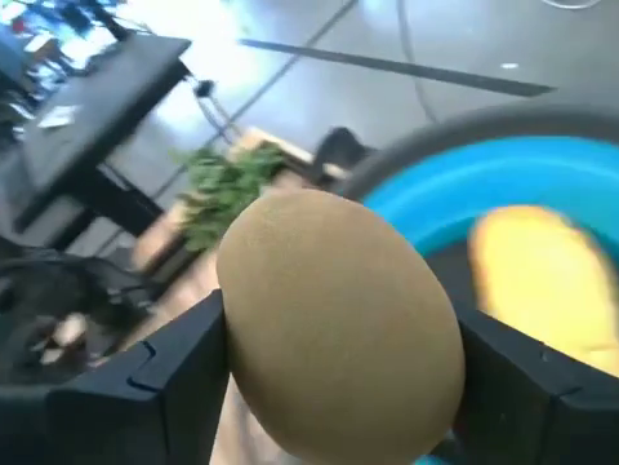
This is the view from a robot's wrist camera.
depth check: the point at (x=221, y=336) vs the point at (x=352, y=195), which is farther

It would be the point at (x=352, y=195).

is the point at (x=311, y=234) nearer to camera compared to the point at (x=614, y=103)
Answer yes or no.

yes

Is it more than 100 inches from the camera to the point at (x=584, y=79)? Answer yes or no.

no

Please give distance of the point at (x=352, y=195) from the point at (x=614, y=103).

Best guess: 5.1 inches.

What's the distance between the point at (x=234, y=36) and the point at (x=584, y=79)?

Approximately 111.1 inches.

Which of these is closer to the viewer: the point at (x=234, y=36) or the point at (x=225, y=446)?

the point at (x=225, y=446)

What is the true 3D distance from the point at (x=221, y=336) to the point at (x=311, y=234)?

About 1.1 inches.

